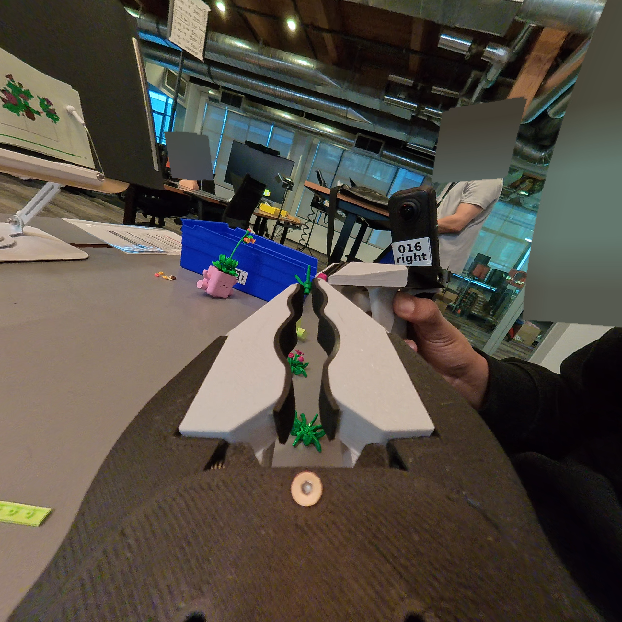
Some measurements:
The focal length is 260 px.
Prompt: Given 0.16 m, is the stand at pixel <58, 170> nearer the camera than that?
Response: no

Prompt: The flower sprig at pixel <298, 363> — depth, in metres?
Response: ~0.368 m

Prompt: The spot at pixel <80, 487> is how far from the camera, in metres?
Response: ~0.161 m

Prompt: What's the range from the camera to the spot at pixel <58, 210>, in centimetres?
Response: ~279.0 cm

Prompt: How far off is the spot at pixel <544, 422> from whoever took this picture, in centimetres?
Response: ~26.5 cm

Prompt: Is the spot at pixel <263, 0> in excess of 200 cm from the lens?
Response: yes

